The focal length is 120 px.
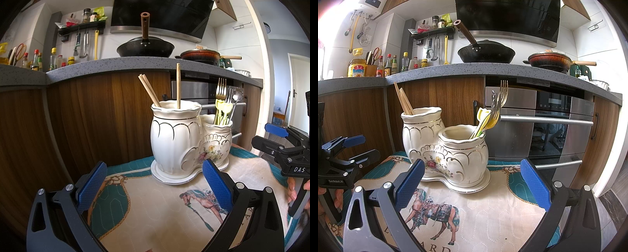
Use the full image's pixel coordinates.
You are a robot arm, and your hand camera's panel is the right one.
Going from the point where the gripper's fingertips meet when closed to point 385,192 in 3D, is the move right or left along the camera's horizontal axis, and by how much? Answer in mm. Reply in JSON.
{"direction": "left", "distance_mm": 56}

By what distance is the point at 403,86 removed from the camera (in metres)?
0.448

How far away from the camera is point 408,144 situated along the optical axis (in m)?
0.196

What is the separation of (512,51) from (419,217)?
31.31 inches

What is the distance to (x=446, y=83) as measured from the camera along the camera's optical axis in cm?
42.8

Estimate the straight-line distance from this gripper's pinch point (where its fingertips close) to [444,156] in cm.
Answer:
7.2

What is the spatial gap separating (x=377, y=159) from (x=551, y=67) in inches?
33.74

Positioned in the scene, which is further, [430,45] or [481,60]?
[430,45]

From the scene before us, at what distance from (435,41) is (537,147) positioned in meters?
1.106

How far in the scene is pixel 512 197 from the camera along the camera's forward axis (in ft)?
0.621

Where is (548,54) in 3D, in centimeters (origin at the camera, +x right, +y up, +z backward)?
(45.1, 42.5, -48.9)

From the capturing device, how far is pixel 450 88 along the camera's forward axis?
0.433 metres

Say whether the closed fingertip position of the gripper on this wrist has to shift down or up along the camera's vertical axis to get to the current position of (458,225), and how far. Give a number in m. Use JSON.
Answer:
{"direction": "down", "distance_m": 0.116}

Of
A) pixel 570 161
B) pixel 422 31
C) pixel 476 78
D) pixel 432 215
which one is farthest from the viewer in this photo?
pixel 422 31

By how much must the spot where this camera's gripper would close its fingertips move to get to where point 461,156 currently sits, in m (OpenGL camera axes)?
(-0.016, -0.007, -0.047)

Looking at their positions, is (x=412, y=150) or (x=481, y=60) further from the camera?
(x=481, y=60)

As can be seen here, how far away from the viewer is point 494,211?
0.165m

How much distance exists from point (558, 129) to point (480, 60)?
532 mm

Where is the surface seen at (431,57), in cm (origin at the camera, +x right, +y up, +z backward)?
(-34.7, 60.6, -88.0)

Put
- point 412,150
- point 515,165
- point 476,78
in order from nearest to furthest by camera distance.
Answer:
point 412,150
point 515,165
point 476,78

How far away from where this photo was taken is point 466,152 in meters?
0.177

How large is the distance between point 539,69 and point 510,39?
2.401 feet

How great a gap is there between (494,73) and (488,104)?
117 millimetres

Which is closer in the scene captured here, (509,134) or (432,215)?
(432,215)

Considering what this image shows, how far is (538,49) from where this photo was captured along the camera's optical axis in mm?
792

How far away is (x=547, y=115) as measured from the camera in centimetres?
41.8

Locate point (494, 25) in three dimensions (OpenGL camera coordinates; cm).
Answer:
(18.4, 83.1, -69.9)
